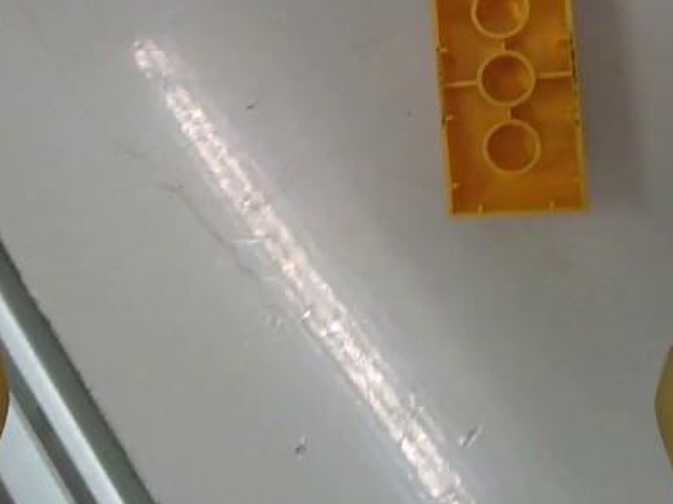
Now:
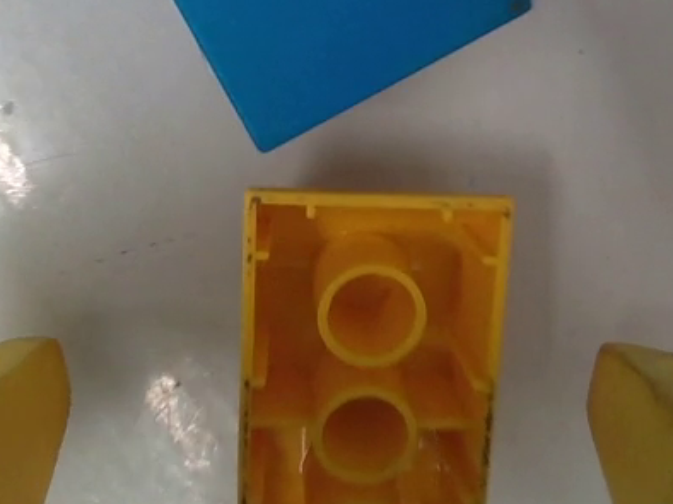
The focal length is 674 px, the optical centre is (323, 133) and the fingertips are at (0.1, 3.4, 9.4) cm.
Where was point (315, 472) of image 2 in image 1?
[481, 103]
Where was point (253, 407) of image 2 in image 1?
[442, 67]
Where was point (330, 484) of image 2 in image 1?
[490, 109]
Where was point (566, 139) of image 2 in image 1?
out of view
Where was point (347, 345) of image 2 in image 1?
[489, 29]
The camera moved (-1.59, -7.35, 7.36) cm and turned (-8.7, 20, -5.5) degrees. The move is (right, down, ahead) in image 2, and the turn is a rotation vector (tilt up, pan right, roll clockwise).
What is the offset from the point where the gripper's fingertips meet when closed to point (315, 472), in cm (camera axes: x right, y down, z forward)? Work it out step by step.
In image 1: (481, 103)
Lens distortion: small
With the camera's turn undone = (481, 103) rotated by (8.7, -20, 5.5) degrees = (250, 4)
Shift in y = 4 - 472 = -468 px
Pixels from centre = 4 - 133 = -129 px
Depth = (focal length * move down - pixels from centre * move ahead) / shift = (674 * (-7.35) - (-129) * 7.36) / (-468) = (-4953.9 - (-949.44)) / (-468) = -4004.46 / (-468) = 8.6 cm
Right of the camera = (x - centre x) * depth / focal length = (315 - 323) * 8.6 / 674 = -0.1 cm
Down from the camera = (y - centre y) * depth / focal length = (472 - 133) * 8.6 / 674 = 4.3 cm
From the fingertips = (right, down, depth) - fingertips = (-0.1, 4.3, 8.6) - (0.1, 3.4, 9.4) = (-0.2, 0.9, -0.8) cm
Between the fingers? yes
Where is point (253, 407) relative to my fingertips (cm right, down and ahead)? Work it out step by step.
In image 1: (442, 67)
Lens distortion: small
With the camera's turn undone = (442, 67) rotated by (8.7, -20, 5.5) degrees = (215, -39)
Shift in y = -39 - 407 = -446 px
Pixels from centre = -39 - 133 = -172 px
Depth = (focal length * move down - pixels from centre * move ahead) / shift = (674 * (-7.35) - (-172) * 7.36) / (-446) = (-4953.9 - (-1265.92)) / (-446) = -3687.98 / (-446) = 8.3 cm
Right of the camera = (x - centre x) * depth / focal length = (253 - 323) * 8.3 / 674 = -0.9 cm
Down from the camera = (y - centre y) * depth / focal length = (407 - 133) * 8.3 / 674 = 3.4 cm
From the fingertips = (right, down, depth) - fingertips = (-0.9, 3.4, 8.3) - (0.1, 3.4, 9.4) = (-1.0, 0.0, -1.1) cm
Between the fingers? yes
